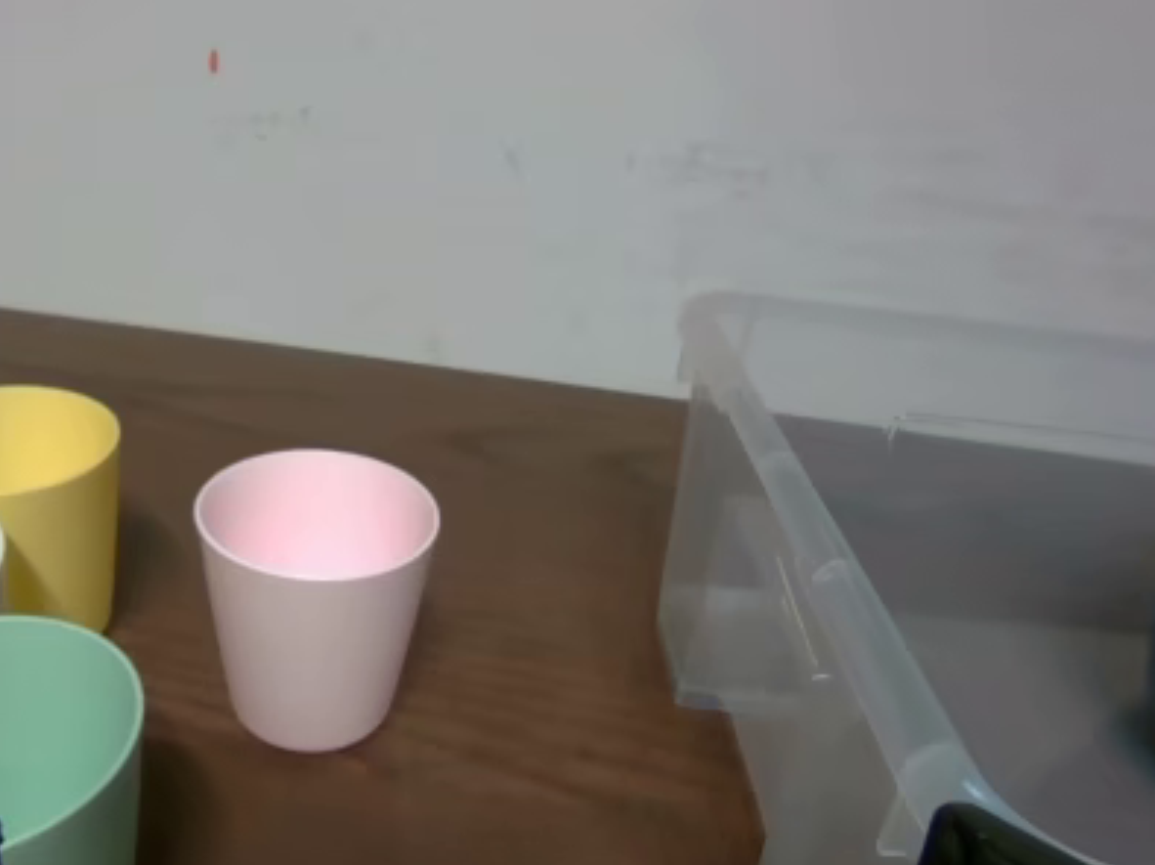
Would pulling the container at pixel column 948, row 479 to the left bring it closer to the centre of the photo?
Yes
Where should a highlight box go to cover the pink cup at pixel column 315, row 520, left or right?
Left
